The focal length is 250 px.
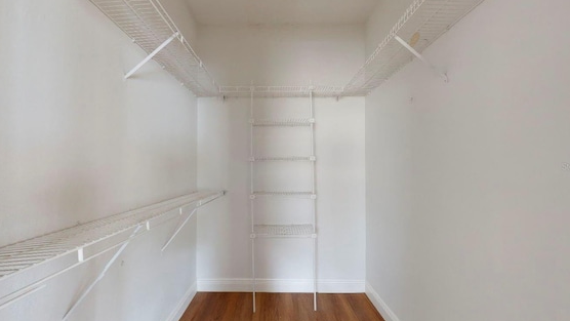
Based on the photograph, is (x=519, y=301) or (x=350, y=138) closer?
(x=519, y=301)

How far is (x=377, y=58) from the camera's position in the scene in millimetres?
1738

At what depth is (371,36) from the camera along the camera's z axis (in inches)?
93.6

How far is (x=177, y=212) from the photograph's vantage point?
1.87 metres

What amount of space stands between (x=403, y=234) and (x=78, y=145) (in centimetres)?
191

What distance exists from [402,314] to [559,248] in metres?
1.27

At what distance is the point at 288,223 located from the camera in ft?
8.13

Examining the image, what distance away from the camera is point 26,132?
0.74 metres

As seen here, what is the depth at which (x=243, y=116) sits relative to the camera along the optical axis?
98.0 inches

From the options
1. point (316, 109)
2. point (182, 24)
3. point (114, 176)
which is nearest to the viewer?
point (114, 176)

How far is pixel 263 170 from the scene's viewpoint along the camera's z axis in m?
2.48

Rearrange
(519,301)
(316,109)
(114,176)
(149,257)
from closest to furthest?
(519,301) → (114,176) → (149,257) → (316,109)

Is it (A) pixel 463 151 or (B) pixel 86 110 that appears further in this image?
(A) pixel 463 151

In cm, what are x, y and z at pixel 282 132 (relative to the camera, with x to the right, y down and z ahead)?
(-3, -27, 248)

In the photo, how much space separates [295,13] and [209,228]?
88.3 inches

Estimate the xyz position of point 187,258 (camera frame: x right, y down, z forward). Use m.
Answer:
(-0.90, 0.90, 2.19)

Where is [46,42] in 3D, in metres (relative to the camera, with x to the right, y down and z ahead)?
(-0.82, -0.40, 0.82)

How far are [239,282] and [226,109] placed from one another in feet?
5.76

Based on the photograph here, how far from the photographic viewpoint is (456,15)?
1212mm

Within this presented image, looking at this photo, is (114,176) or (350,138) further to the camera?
(350,138)

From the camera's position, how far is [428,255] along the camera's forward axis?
1467mm

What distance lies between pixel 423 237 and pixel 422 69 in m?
1.01

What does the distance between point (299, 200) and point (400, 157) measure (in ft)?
3.47
